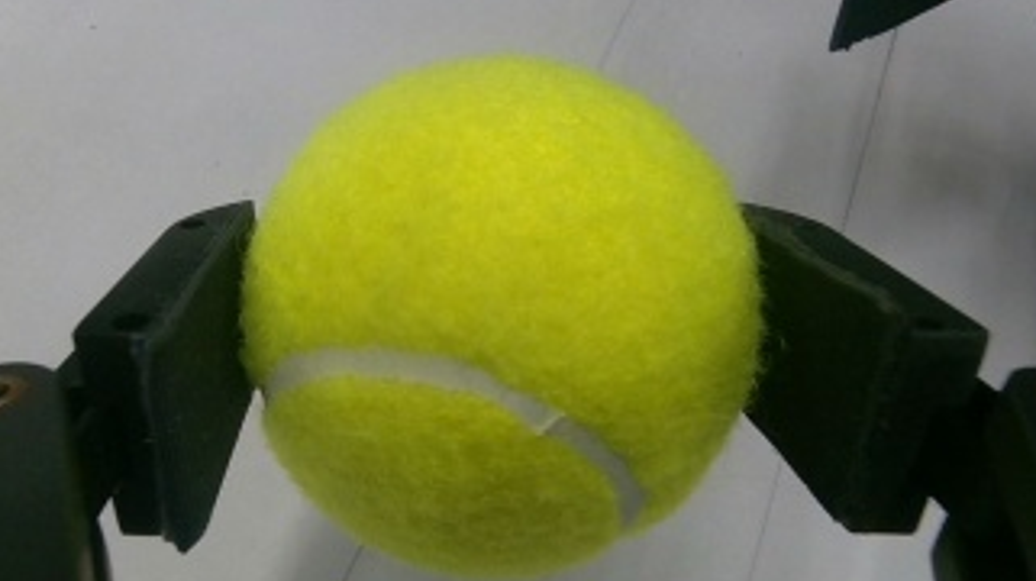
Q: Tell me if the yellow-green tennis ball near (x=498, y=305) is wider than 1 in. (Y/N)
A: Y
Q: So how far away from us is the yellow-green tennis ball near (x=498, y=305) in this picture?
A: 2.3 in
